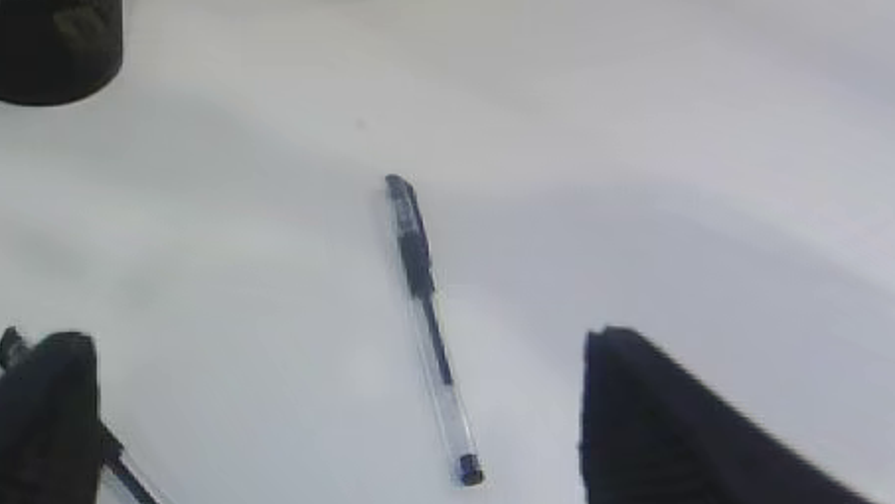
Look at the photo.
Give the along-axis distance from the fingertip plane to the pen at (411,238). About 287 mm
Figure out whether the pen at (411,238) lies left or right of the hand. Right
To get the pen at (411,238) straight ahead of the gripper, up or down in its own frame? Down
